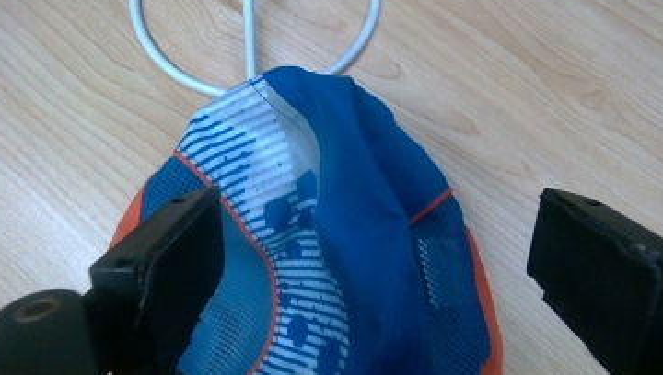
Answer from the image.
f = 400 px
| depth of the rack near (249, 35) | 20 centimeters |
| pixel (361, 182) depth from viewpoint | 12 centimeters |
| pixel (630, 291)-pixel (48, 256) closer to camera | pixel (630, 291) |
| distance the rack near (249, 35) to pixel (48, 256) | 14 centimeters |
